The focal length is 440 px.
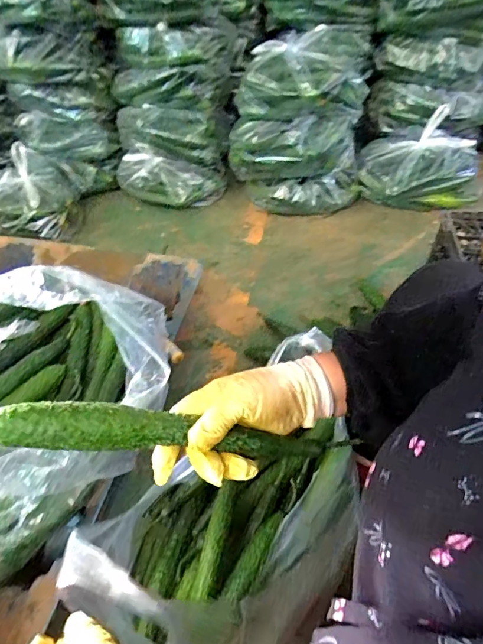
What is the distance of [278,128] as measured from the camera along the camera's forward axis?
1.224 m

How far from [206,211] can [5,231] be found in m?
0.616

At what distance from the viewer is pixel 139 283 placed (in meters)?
1.095

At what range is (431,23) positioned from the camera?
1290mm

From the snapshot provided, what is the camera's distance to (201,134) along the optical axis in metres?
1.367

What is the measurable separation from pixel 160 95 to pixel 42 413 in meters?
1.274

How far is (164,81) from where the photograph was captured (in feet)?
4.300

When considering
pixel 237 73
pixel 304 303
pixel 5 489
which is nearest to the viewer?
pixel 5 489

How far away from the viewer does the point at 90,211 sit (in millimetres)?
1515

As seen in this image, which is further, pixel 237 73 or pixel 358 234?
pixel 237 73

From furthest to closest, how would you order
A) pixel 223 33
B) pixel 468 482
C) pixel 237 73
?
pixel 237 73, pixel 223 33, pixel 468 482

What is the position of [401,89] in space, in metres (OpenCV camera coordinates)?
(0.509, -0.741, 1.408)

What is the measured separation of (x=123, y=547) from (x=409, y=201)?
4.024ft

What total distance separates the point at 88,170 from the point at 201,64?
1.620 feet

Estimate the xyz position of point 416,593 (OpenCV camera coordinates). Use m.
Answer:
(0.080, 0.124, 0.202)

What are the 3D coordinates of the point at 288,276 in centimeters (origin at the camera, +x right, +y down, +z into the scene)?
(13.2, -12.7, 123.9)

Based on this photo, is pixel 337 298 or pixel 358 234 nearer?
pixel 337 298

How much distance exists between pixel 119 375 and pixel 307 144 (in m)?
0.852

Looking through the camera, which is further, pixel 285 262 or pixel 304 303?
pixel 285 262

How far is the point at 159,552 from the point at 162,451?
1.160 feet

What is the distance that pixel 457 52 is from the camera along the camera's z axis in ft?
4.377

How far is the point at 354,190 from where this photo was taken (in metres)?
1.412

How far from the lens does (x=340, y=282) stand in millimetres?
1217
